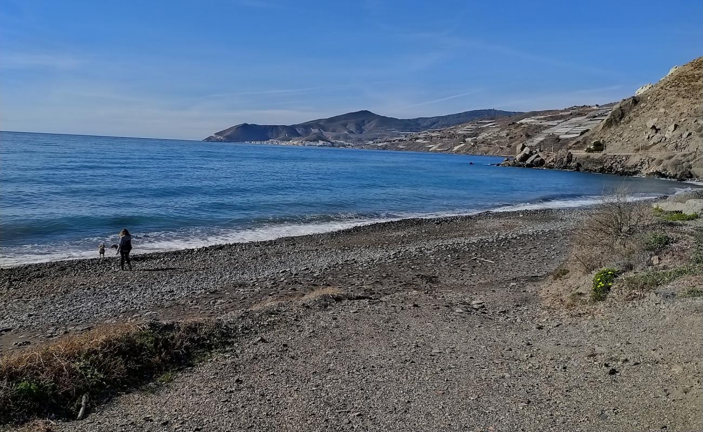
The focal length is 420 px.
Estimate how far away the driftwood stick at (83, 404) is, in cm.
516.8
